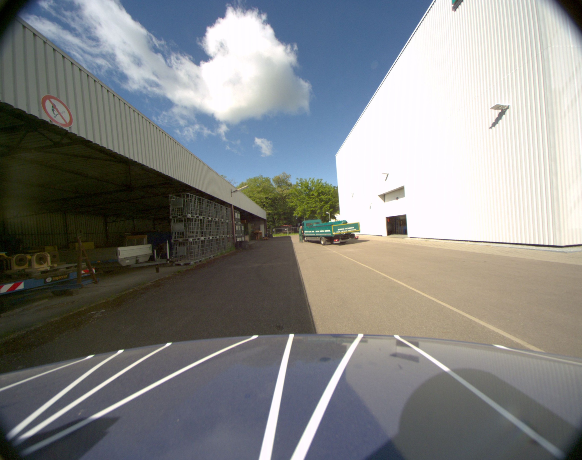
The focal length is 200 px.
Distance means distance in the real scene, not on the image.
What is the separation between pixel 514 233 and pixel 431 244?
14.0 feet

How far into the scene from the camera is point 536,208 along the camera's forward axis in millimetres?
7912

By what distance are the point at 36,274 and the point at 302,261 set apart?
8714mm

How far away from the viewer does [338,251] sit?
47.0 ft

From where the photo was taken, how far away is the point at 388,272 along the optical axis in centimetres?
711

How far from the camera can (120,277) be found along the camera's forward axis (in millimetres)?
8491

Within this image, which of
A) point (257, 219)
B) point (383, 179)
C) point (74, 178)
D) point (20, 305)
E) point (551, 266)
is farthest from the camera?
point (257, 219)

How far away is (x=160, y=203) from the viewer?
19.7 m

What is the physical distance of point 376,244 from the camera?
53.5ft

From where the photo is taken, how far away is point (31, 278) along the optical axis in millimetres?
4620

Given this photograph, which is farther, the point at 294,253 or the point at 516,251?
the point at 294,253

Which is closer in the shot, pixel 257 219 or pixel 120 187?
pixel 120 187

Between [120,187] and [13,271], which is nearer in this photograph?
[13,271]

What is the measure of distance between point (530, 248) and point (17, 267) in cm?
1632

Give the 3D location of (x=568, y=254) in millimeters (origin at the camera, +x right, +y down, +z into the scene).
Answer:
(9504, 777, 7027)

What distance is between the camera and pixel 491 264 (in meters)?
6.83

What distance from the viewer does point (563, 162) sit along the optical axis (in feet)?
23.7

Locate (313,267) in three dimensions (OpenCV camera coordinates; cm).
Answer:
(92, 151, 891)

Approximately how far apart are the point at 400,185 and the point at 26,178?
23252 millimetres

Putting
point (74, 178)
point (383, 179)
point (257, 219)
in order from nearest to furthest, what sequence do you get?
point (74, 178) < point (383, 179) < point (257, 219)

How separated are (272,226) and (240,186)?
16.4 m

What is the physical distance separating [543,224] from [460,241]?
393 centimetres

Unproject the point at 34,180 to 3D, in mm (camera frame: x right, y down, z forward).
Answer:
(-13017, -2597, 10317)
